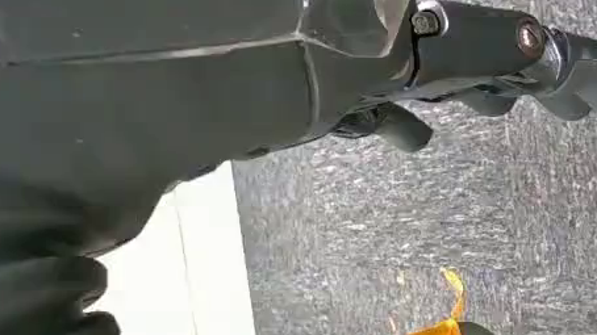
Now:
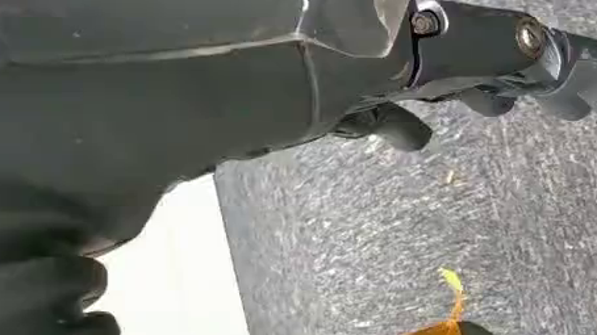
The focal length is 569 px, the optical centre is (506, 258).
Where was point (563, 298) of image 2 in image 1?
[562, 236]
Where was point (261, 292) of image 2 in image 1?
[253, 177]
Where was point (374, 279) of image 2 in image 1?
[371, 183]
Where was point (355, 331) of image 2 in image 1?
[346, 233]
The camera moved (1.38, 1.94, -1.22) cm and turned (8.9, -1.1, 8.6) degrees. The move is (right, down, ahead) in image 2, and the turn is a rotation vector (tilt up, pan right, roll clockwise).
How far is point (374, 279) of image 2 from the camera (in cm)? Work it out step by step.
In image 1: (371, 183)
Lens distortion: small
Corrected for the turn = (371, 183) rotated by (-8.9, 1.1, -8.6) degrees = (380, 292)
Parallax in y = 292 − 279 = 13 px
Pixels from centre = 292 − 258 = 34 px
Depth = (focal length × move down − pixels from centre × move ahead) ÷ parallax = (569 × 1.94 − 34 × (-1.22)) ÷ 13 = (1103.86 − (-41.48)) ÷ 13 = 1145.34 ÷ 13 = 88.1 cm
